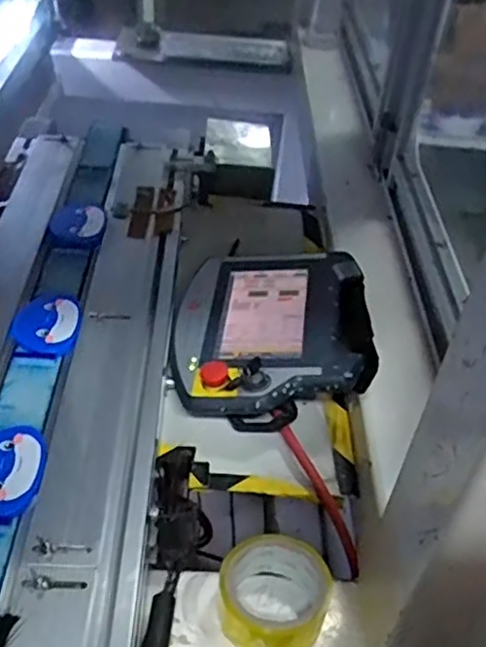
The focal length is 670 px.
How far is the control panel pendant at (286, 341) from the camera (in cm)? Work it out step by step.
Opposite edges: (170, 354), (378, 354)
Real size ≈ 22.8 cm
Apparent size = 378 - 170 = 208 px
Depth = focal length * real size / apparent size = 670 * 22.8 / 208 = 73.4 cm
